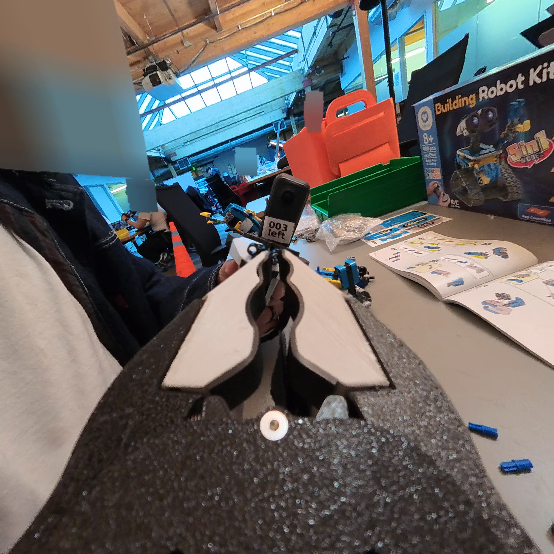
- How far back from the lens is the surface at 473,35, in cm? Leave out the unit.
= 378.5
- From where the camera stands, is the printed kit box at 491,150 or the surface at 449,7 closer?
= printed kit box at 491,150
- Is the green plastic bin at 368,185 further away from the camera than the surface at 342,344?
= Yes.
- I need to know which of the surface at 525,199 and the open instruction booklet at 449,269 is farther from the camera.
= surface at 525,199
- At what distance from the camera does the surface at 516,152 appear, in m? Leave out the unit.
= 0.347
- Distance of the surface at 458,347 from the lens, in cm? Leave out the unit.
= 22.8
